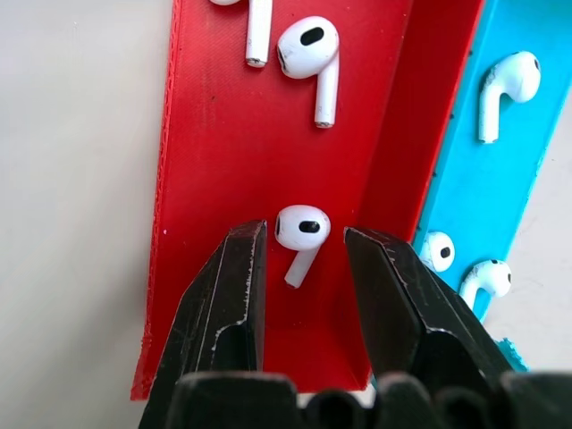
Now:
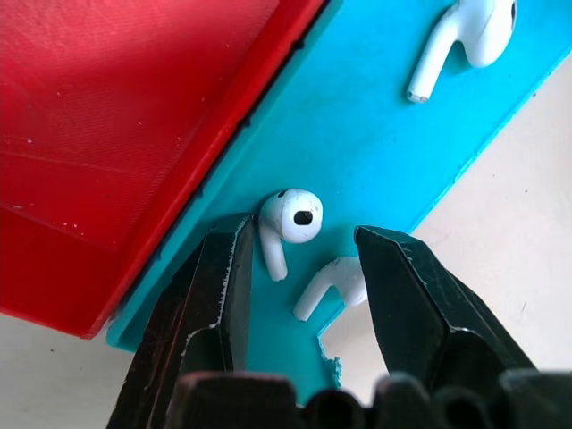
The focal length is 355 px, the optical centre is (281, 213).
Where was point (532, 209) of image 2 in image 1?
out of view
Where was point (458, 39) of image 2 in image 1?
[503, 92]
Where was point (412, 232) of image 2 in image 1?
[514, 230]
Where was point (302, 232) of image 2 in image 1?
moved
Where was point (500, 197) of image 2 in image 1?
out of view
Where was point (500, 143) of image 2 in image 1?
[557, 137]
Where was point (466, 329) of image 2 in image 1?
on the gripper
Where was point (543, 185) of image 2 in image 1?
out of view
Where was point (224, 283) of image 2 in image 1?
on the gripper
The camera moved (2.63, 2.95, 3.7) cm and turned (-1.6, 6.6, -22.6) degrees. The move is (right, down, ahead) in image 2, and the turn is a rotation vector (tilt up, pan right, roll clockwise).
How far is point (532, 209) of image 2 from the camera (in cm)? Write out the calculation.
Same point in image 1: out of view, so can't triangulate
Estimated depth ≈ 12.7 cm
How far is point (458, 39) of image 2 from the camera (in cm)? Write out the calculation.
Same point in image 1: (503, 92)
Lens distortion: small
Without the rotation = (503, 92) rotated by (1.6, -6.6, 22.6) degrees = (480, 171)
Disparity in y = 171 - 39 = 132 px
Pixels from centre = 171 - 213 = -42 px
Depth = (focal length × move down - pixels from centre × move ahead) / disparity = (355 × 2.95 - (-42) × 3.7) / 132 = (1047.25 - (-155.4)) / 132 = 1202.65 / 132 = 9.1 cm
